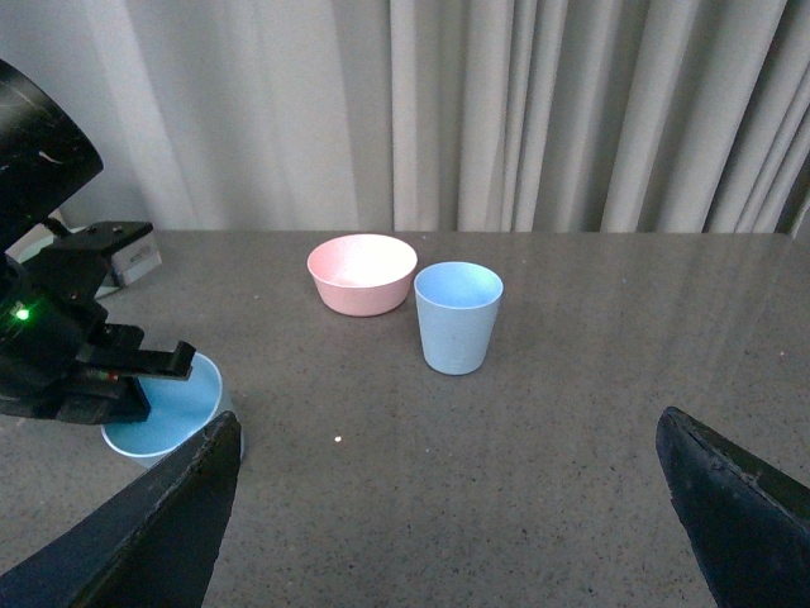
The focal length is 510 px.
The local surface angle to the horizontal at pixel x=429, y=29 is 87°.
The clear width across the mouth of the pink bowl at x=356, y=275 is 0.116 meters.
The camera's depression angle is 32°.
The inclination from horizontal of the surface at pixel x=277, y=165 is 82°.
